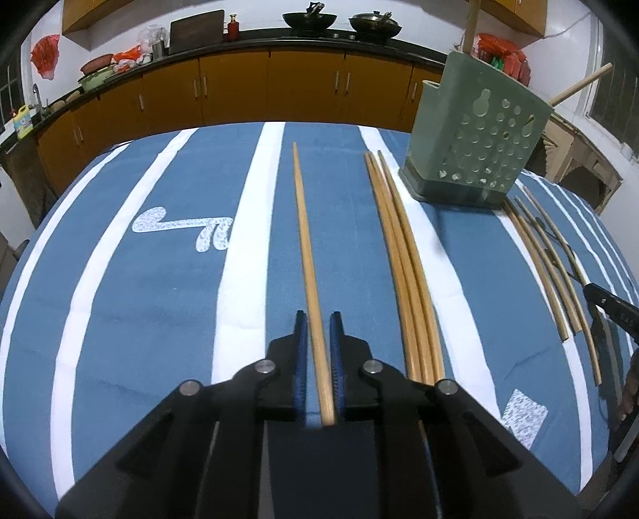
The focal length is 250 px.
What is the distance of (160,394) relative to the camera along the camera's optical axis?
0.095 metres

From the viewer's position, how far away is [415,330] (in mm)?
130

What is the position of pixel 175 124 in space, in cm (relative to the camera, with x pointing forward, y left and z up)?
(112.1, 85.9, 81.7)

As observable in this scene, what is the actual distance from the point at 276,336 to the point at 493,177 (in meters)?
0.248

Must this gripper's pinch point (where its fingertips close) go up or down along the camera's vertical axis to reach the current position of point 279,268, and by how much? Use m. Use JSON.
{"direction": "up", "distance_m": 0.030}

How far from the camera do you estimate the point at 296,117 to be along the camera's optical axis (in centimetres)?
121.2

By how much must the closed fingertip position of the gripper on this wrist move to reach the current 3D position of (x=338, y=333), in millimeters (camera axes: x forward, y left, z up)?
(-30, -8, 4)

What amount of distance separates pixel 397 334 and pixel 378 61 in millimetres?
1384

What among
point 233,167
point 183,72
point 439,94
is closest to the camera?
point 439,94

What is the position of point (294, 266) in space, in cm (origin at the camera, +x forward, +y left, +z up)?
(15.6, 1.6, -0.4)

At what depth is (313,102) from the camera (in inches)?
44.92

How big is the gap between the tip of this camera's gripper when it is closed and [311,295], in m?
0.020

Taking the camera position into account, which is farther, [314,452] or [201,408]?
[314,452]

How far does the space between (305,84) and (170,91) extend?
2.533ft

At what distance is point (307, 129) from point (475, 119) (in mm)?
218

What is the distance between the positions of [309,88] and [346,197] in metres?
1.223

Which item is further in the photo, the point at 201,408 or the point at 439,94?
the point at 439,94

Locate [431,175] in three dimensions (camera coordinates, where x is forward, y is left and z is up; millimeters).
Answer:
(196, -102, 77)

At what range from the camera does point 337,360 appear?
84 millimetres

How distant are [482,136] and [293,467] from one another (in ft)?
0.873

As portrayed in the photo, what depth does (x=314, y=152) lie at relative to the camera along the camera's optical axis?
10.11 inches

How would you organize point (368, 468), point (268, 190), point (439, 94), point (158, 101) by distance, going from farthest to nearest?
point (158, 101) → point (268, 190) → point (439, 94) → point (368, 468)

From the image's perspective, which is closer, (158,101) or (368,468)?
(368,468)

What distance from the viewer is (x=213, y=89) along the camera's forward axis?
100.2 centimetres

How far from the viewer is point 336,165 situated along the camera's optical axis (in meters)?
0.240

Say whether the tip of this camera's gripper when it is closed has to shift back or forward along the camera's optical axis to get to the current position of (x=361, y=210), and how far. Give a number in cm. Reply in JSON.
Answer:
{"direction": "forward", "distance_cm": 6.6}

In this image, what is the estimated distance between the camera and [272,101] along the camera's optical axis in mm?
1118
